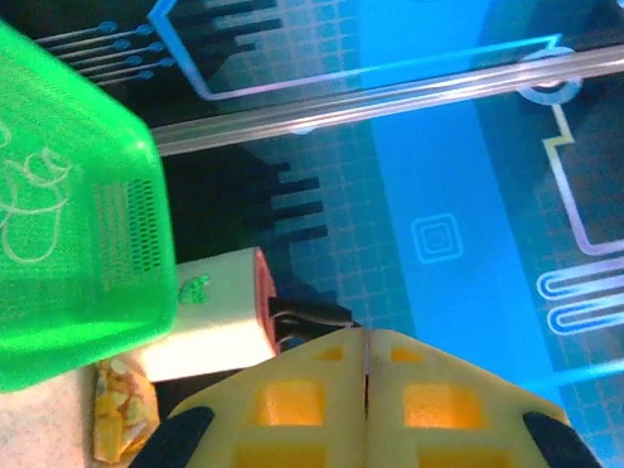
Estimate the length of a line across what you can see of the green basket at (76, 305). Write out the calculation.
Real size: about 26.6 cm
Opposite edges: (66, 66), (66, 371)
Size in the image = 371 - 66 = 305 px
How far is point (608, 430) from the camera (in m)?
0.703
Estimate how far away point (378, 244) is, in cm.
80.7
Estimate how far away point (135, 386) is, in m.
0.580
